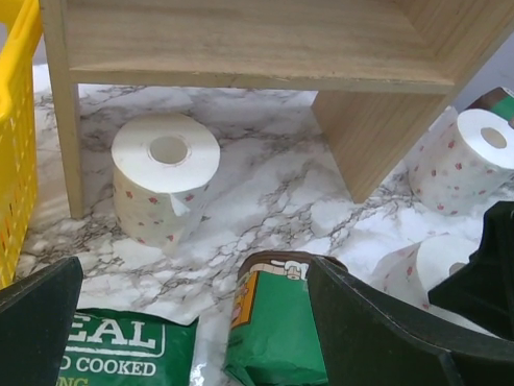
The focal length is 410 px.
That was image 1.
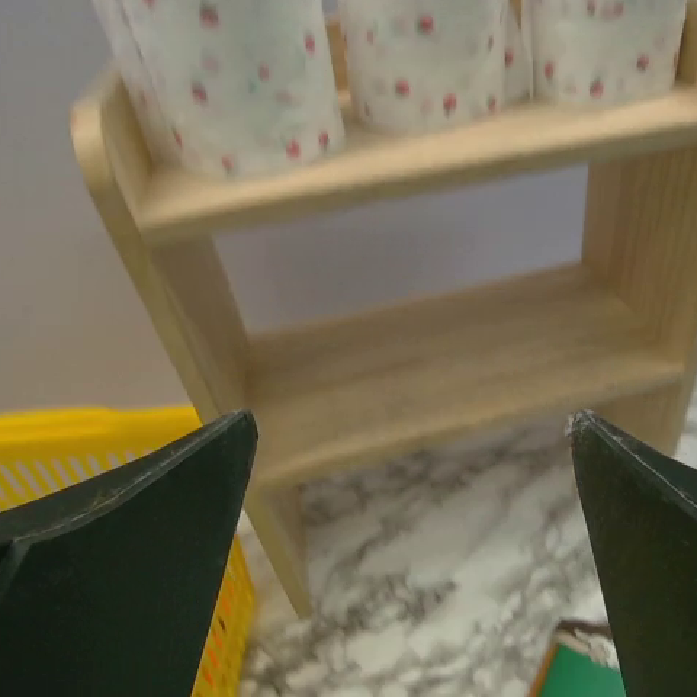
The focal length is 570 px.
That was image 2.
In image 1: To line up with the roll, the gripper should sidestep left.
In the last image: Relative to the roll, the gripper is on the right.
